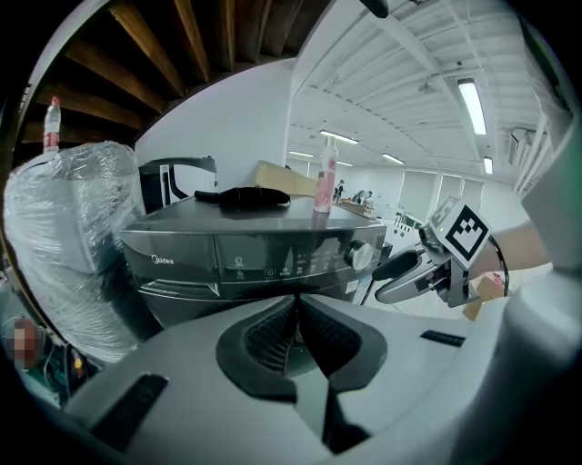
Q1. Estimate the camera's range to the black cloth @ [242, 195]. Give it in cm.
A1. approx. 37.1 cm

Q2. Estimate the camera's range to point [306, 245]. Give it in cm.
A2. approx. 23.7 cm

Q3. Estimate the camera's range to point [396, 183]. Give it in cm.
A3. approx. 489.2 cm

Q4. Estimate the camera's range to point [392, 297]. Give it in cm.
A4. approx. 15.6 cm

